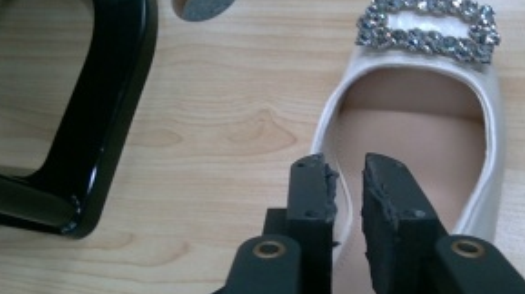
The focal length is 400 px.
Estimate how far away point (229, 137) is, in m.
0.217
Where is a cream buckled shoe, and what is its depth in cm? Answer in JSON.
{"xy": [411, 111], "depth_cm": 19.2}
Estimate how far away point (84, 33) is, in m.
0.272
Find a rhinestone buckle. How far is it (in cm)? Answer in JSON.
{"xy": [471, 49], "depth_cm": 15.7}
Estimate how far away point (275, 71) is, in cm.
22.5
